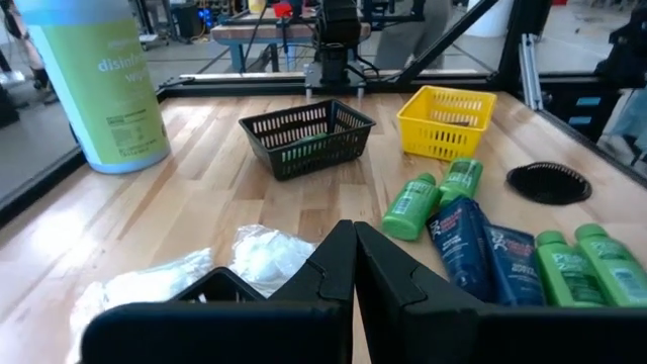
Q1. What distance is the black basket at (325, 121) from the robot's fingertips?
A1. 16.3 in

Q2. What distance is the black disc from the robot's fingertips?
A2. 14.9 in

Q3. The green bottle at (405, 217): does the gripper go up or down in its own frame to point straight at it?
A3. down

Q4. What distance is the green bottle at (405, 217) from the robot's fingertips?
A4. 8.3 in

